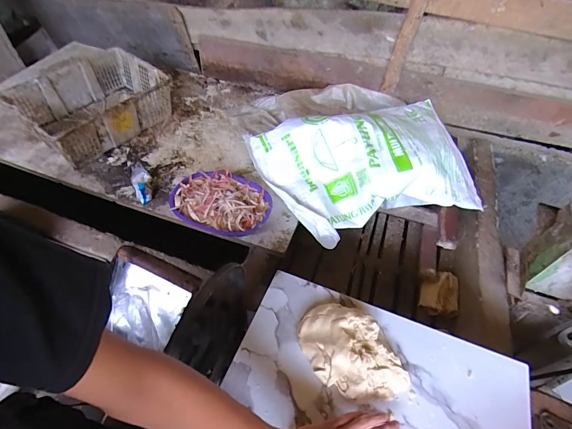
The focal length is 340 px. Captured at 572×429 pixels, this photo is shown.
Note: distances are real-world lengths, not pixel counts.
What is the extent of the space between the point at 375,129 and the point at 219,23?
784mm

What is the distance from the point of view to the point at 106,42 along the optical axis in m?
1.427

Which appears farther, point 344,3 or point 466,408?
point 344,3

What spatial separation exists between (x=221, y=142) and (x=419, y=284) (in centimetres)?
84.0

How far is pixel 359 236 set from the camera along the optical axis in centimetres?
120.9

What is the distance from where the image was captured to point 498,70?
1.265m

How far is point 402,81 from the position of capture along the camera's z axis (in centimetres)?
135.6

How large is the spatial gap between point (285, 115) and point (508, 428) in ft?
3.555

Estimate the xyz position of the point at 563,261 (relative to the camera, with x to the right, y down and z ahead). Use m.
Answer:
(0.650, 0.110, 0.787)

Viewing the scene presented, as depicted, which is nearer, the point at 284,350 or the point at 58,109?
the point at 284,350

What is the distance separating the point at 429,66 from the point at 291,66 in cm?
54.3

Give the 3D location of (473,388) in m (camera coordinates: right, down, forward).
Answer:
(0.322, 0.299, 0.580)

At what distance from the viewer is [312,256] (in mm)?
1134

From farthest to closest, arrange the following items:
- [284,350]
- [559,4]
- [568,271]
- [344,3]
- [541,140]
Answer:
[344,3] > [541,140] > [559,4] > [568,271] > [284,350]

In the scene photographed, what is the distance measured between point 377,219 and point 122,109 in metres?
0.957

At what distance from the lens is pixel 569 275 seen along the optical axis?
0.808 metres

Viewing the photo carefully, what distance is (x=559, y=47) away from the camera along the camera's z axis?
115.9 centimetres

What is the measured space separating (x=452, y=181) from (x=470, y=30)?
0.598 meters

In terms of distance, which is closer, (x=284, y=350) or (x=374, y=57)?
(x=284, y=350)

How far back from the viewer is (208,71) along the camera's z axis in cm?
144.7

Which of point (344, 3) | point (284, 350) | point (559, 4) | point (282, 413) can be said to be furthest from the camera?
point (344, 3)

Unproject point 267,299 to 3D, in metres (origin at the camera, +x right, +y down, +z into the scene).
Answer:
(-0.037, 0.166, 0.661)

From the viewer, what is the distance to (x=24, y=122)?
3.746 feet
